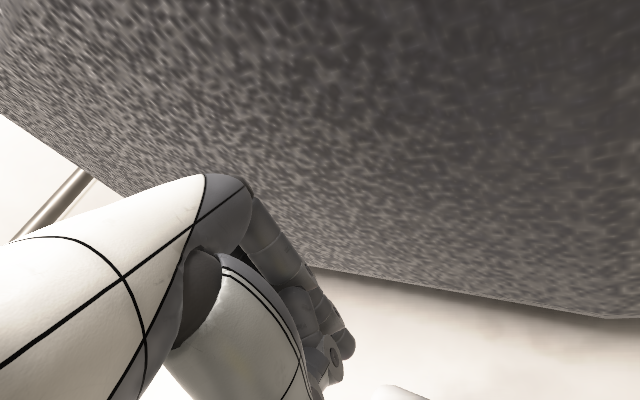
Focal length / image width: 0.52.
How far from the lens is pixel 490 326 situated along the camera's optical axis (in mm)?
363

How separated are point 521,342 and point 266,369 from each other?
34.5 centimetres

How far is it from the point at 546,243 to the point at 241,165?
24.5 cm

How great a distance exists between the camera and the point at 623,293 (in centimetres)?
24.1

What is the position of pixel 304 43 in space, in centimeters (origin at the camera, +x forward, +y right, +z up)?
(17.2, -0.8, 7.8)

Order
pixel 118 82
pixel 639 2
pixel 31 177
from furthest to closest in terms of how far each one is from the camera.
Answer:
pixel 31 177 → pixel 118 82 → pixel 639 2

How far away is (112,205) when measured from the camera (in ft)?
0.274

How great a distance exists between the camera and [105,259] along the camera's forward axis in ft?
0.207

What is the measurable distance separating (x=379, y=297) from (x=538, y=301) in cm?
19.9

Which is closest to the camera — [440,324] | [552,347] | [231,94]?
[231,94]

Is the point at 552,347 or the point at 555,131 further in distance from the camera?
the point at 552,347

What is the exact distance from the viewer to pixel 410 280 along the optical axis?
1.242ft

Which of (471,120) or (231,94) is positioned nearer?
(471,120)

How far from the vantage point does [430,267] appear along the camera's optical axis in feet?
1.081

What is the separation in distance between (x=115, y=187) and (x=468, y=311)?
0.565 m

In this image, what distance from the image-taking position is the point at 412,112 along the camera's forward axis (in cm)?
18.0

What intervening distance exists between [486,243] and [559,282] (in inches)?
2.50

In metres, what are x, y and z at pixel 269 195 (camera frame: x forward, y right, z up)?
(0.344, -0.051, 0.004)

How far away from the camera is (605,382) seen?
0.289m

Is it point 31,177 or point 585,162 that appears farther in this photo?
point 31,177

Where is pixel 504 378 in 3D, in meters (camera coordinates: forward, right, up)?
(0.329, 0.176, -0.170)

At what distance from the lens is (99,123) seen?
1.217ft

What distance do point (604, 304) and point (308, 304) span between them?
9.85 inches
